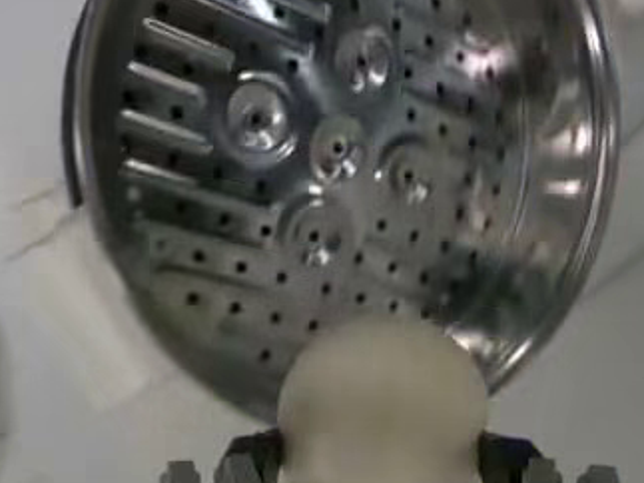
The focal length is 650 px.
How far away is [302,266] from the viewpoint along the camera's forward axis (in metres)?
0.380

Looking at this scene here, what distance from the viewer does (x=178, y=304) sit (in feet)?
1.156

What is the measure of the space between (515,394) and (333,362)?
1.521 feet

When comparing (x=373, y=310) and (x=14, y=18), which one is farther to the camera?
(x=14, y=18)

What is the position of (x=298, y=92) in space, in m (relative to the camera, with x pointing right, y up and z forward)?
(-0.013, 0.082, 0.373)

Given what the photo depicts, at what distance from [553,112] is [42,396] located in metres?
0.401

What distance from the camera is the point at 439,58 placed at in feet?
1.350

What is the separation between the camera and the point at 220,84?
35.4 cm

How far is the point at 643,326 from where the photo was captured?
607 millimetres

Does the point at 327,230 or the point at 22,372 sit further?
the point at 22,372

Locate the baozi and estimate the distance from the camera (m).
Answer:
(377,408), 0.219 m

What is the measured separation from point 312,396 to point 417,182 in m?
0.215

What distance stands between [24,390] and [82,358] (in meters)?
0.205

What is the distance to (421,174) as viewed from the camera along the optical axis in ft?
1.347

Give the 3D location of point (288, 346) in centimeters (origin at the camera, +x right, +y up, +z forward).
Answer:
(-1.9, -6.2, 38.0)

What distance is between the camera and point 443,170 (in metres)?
0.418

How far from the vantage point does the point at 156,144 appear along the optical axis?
0.343 meters

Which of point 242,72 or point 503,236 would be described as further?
point 503,236
